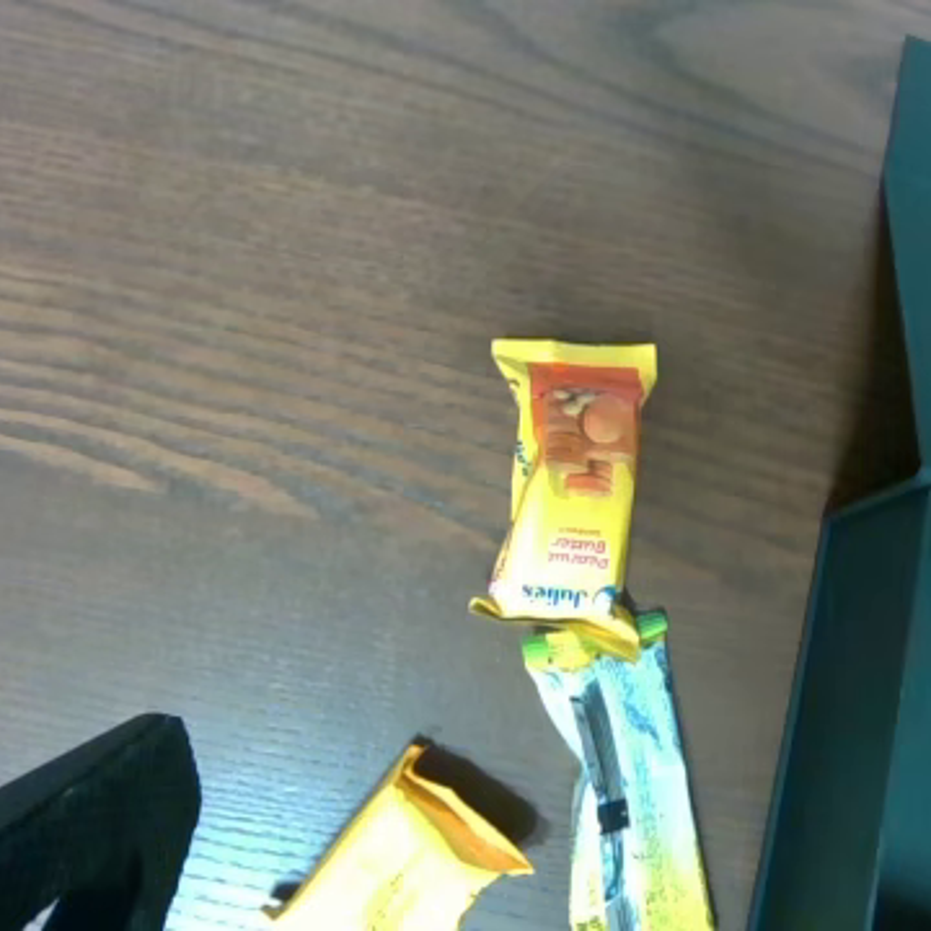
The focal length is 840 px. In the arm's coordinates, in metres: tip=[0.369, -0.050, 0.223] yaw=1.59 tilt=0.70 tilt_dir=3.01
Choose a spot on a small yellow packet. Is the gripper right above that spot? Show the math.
Small yellow packet: at (404, 870)
Where the gripper would land: (496, 696)
Offset right in the picture: about -0.030 m
Offset up in the picture: about -0.055 m
Picture right, in the arm's axes = (cos(yaw), sin(yaw)) = (cos(1.59), sin(1.59)) = (-0.019, 1.000)
Picture up, in the arm's axes = (-sin(yaw), cos(yaw)) = (-1.000, -0.019)
Move = offset right * picture right + offset up * picture up = -0.030 * (-0.019, 1.000) + (-0.055) * (-1.000, -0.019) = (0.056, -0.029) m
New position = tip + move = (0.369, -0.050) + (0.056, -0.029) = (0.425, -0.079) m
Distance to move = sqrt(0.056^2 + (-0.029)^2) = 0.063 m
Lined up (within 0.02 m)? 0.063 >= 0.02, so no
